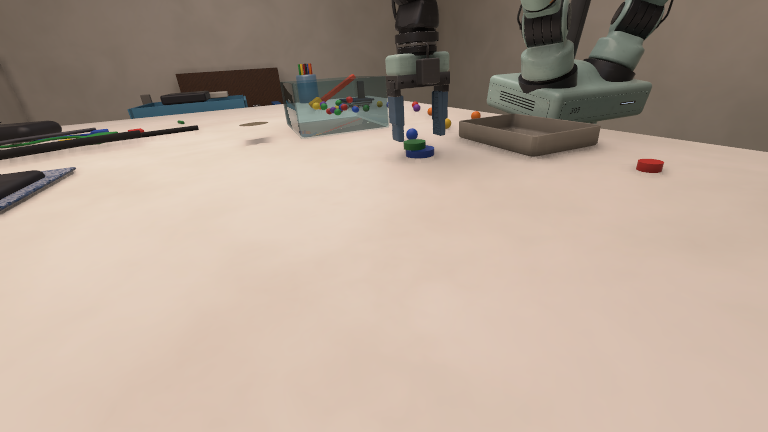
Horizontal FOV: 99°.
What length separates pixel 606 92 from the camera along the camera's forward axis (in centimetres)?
93.2

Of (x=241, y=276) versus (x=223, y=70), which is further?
(x=223, y=70)

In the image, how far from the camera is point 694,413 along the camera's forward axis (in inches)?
5.83

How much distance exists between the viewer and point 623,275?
242mm

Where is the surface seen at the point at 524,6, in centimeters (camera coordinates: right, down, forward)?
(33.9, -50.6, 80.1)

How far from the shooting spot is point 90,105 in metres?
2.581

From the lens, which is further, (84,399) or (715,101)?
(715,101)

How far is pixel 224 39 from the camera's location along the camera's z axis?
2745 mm

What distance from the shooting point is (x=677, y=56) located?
158.6 cm

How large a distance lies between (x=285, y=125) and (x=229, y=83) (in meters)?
2.110

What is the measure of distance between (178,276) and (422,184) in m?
0.301

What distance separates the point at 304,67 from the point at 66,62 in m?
2.039

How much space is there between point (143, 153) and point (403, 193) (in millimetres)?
711

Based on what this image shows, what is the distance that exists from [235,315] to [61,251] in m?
0.253

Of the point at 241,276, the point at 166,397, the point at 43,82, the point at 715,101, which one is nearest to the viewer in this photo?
the point at 166,397

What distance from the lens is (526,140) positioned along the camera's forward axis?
1.776 ft

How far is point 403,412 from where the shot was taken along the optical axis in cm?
15.7

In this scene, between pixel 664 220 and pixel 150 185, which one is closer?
pixel 664 220

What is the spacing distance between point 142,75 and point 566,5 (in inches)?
119.73

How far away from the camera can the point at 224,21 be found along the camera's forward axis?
8.867ft

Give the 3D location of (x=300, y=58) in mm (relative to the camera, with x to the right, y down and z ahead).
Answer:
(-756, -1426, 3003)

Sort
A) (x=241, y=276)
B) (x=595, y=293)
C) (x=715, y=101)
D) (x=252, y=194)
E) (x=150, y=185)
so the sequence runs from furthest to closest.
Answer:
(x=715, y=101)
(x=150, y=185)
(x=252, y=194)
(x=241, y=276)
(x=595, y=293)

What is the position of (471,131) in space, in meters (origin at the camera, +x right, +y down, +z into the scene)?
(0.177, -0.171, 0.673)
